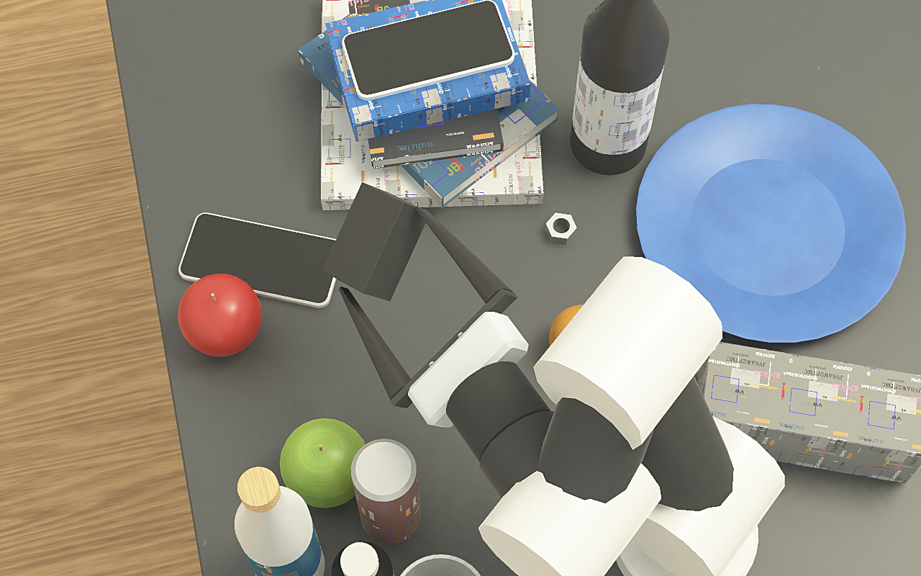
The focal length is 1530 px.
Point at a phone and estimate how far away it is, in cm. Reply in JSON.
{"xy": [427, 50], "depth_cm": 144.2}
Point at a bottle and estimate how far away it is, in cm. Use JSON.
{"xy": [275, 528], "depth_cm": 117.0}
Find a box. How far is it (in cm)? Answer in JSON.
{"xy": [375, 243], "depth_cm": 124.9}
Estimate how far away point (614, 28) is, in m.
1.305
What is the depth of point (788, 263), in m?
1.451
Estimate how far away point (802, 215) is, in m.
1.473
